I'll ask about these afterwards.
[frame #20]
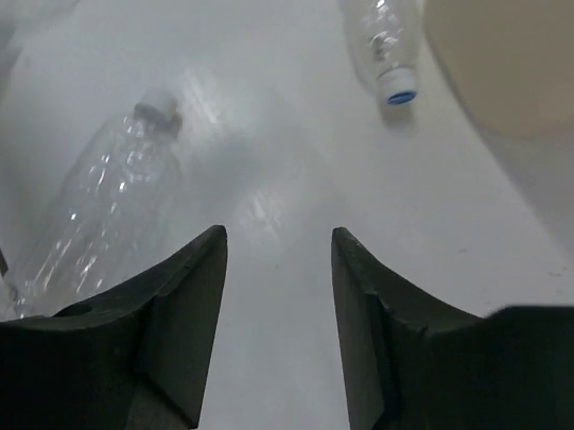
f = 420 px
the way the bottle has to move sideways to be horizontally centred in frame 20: left.
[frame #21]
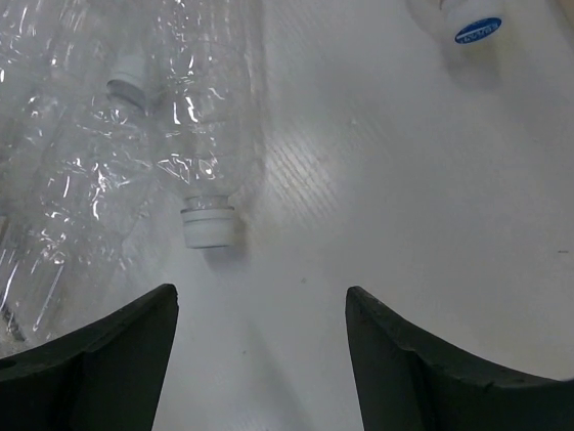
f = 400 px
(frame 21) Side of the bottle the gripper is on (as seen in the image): right
